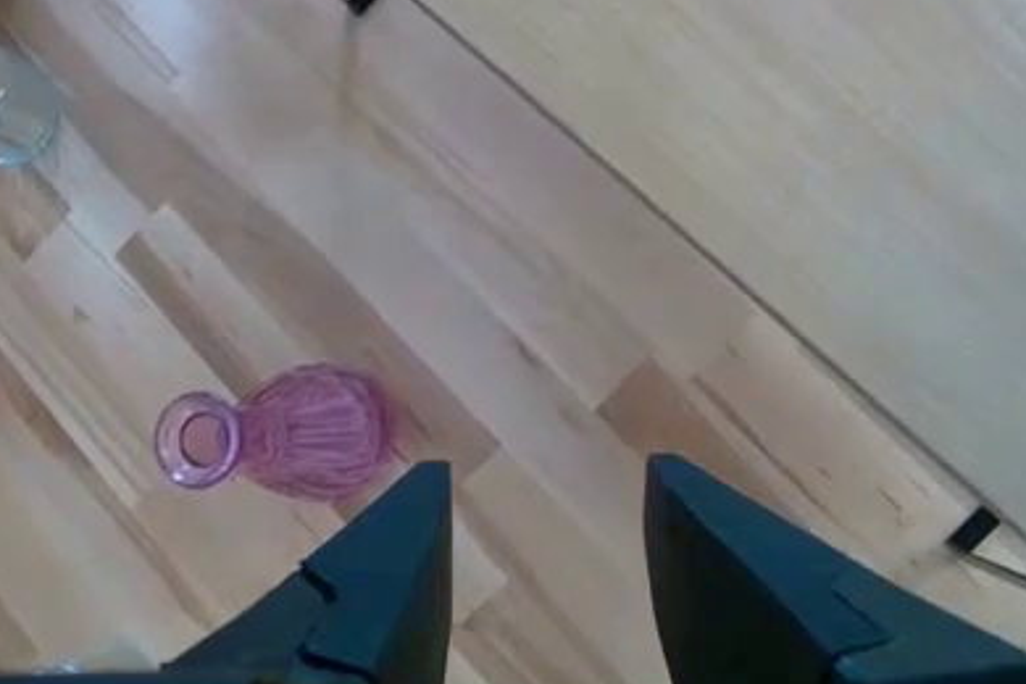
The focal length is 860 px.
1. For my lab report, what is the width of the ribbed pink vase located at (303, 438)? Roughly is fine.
2 inches.
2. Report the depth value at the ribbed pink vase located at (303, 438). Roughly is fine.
14 inches.
